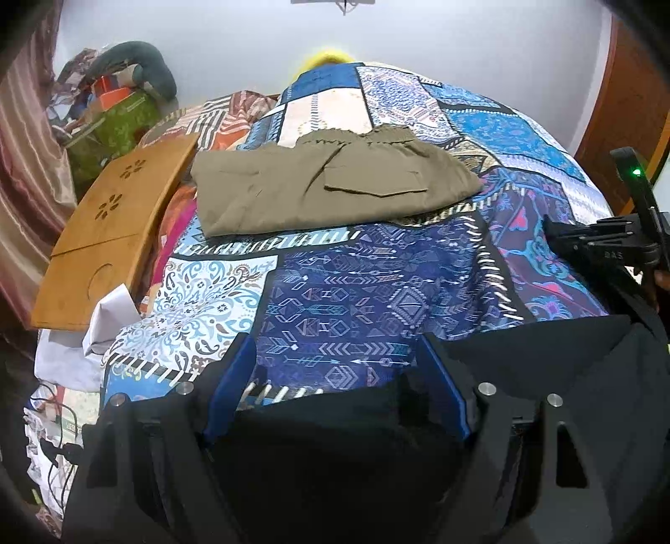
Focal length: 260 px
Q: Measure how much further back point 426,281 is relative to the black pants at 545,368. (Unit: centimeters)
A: 10.3 centimetres
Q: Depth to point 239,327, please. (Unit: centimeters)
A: 16.7 centimetres
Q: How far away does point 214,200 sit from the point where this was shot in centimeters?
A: 24.9 centimetres
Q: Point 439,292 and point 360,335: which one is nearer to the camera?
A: point 360,335
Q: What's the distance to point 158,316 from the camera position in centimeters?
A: 17.9 centimetres
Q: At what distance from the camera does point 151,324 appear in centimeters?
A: 16.5 centimetres
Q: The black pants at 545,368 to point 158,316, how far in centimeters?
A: 27.9 centimetres
